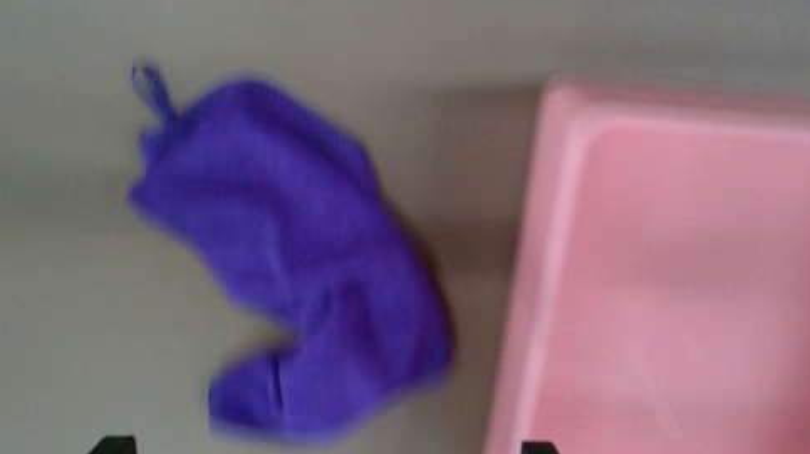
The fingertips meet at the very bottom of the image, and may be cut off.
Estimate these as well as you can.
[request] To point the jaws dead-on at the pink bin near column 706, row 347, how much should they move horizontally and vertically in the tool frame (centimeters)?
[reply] Move 21.2 cm to the right and 4.5 cm down.
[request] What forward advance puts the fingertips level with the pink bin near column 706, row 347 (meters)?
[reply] 0.221 m or so.
